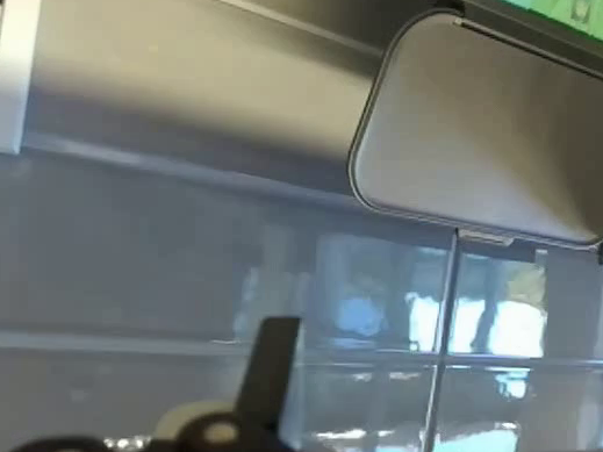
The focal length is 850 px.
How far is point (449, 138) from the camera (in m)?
0.482
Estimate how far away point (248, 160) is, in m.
0.528
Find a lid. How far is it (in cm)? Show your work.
Position in the image: (504, 144)
Opposite edges: (466, 231), (541, 48)
Size in the image = √((541 - 466)² + (231 - 48)²) = 198 px
Physical size ≈ 11.5 cm
Depth = focal length · physical size / size in the image = 850 · 11.5 / 198 = 49.4 cm
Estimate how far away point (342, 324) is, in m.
0.597
